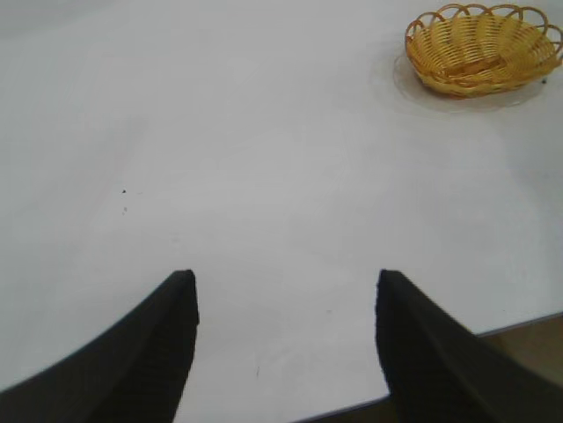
Camera-to-point at (336, 335) range (metres)? Number only.
0.335
Locate the basket and estimate the distance from the camera (metres). Not visible? Then just say 'n/a'.
(483, 48), 0.493 m
